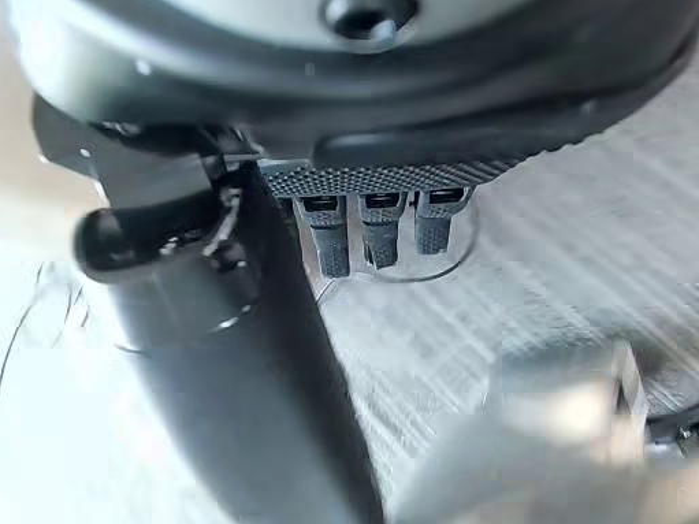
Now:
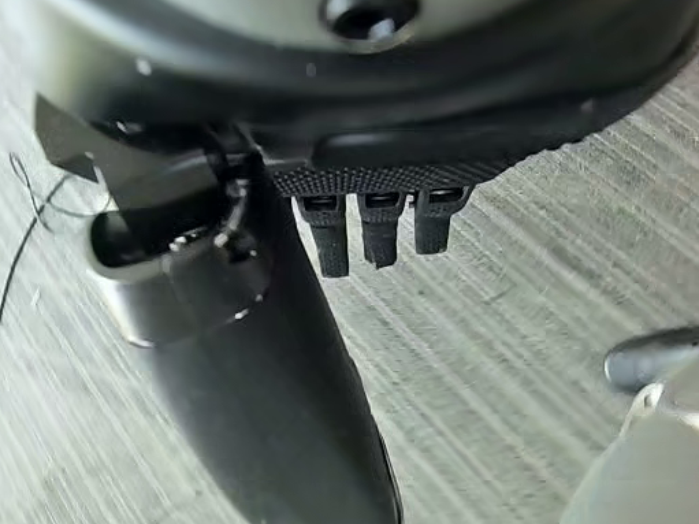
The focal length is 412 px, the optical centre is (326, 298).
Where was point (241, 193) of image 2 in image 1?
on the gripper
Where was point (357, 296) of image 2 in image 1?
hidden
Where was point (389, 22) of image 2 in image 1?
on the gripper
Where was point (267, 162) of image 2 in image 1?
on the gripper
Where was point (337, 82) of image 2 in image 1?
on the gripper
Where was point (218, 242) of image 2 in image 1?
moved
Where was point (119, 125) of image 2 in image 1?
on the gripper
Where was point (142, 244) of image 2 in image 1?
on the gripper
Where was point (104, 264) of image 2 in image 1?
on the gripper
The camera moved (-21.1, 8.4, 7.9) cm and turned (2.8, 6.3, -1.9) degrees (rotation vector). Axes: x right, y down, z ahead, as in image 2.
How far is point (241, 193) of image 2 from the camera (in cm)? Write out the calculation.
Same point in image 1: it moves with the camera, so can't triangulate
Estimated depth ≈ 6.3 cm
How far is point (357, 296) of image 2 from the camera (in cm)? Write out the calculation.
Same point in image 1: hidden, so can't triangulate
Estimated depth ≈ 63.0 cm
